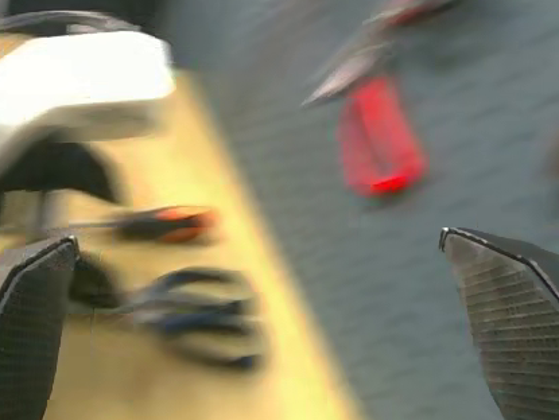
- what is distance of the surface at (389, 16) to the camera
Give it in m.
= 0.349
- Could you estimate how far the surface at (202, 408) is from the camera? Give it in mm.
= 313
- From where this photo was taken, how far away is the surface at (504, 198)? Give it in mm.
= 291
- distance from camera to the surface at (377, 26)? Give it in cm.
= 36.1
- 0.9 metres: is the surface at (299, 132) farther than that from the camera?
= no
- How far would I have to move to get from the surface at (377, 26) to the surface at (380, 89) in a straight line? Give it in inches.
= 1.7
